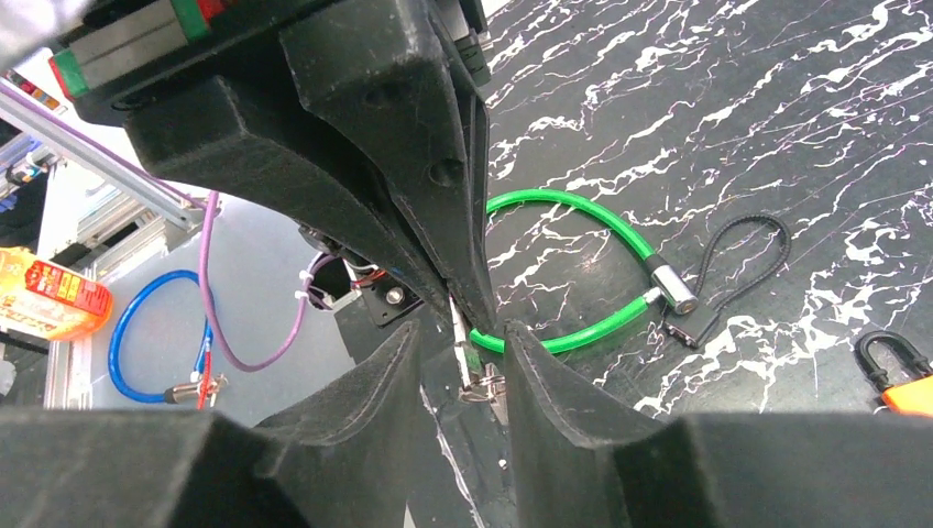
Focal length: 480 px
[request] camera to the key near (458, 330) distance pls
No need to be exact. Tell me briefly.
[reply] Roughly 16 centimetres from the viewpoint.
